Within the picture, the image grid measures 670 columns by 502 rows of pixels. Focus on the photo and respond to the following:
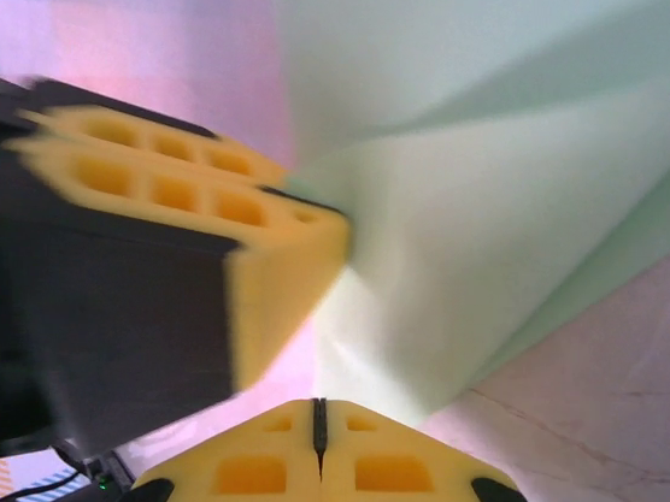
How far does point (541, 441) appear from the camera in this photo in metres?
0.08

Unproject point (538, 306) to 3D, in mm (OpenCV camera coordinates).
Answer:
(33, 9, 79)

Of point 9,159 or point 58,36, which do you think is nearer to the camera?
point 9,159

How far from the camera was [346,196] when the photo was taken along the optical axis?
0.358 ft

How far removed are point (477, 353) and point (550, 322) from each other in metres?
0.02

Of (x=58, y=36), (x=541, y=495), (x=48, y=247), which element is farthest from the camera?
(x=58, y=36)

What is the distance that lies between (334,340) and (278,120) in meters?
0.06

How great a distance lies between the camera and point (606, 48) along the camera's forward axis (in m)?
0.06

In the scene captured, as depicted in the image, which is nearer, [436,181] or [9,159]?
[9,159]

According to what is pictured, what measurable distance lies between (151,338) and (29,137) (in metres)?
0.04

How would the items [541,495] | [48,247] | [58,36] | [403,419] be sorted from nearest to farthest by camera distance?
[48,247], [541,495], [403,419], [58,36]

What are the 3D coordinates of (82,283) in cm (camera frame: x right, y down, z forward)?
(-3.7, 0.5, 6.7)

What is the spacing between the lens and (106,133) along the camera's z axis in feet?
0.31

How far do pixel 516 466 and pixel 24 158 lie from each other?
0.10m

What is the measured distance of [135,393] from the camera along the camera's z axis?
0.273 ft

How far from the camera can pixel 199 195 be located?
0.276 feet

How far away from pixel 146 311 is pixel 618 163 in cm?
7.2

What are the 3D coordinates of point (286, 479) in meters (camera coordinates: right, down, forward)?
(-0.007, 0.031, 0.063)

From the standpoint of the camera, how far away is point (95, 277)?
0.220ft

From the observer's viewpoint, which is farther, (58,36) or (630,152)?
(58,36)

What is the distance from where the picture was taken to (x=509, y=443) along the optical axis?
0.292ft

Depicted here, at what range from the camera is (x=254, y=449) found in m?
0.07
